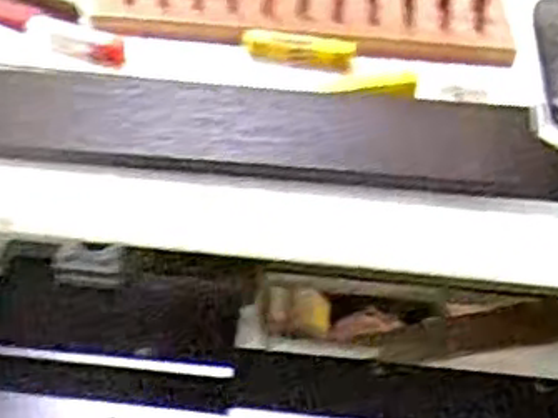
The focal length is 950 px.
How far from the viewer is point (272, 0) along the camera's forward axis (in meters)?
0.907

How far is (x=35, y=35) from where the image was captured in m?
0.850

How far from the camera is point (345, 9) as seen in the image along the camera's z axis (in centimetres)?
90.3

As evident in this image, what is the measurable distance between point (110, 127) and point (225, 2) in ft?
0.667

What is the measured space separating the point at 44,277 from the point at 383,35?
1.234 ft

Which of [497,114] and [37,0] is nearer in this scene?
[497,114]

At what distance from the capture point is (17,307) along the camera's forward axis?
75.2 centimetres

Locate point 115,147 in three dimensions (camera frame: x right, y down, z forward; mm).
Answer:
(-131, -49, 762)

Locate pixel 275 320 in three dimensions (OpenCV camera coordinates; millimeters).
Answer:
(-6, 191, 1627)

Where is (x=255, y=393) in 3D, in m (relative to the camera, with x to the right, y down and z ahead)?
(-0.018, 0.144, 0.742)

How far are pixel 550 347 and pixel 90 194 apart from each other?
85.7 centimetres

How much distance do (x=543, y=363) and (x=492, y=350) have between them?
0.079 meters

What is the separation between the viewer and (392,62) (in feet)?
2.799

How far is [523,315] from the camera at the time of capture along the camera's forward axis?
1405 millimetres

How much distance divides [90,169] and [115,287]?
9.7 cm

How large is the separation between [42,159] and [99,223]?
7.1cm

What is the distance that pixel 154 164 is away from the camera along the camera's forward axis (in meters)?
0.766

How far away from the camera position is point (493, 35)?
2.938 feet

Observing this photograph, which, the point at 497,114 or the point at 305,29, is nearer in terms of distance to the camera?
the point at 497,114

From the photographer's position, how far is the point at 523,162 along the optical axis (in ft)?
2.628

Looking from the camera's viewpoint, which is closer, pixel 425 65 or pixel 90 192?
pixel 90 192
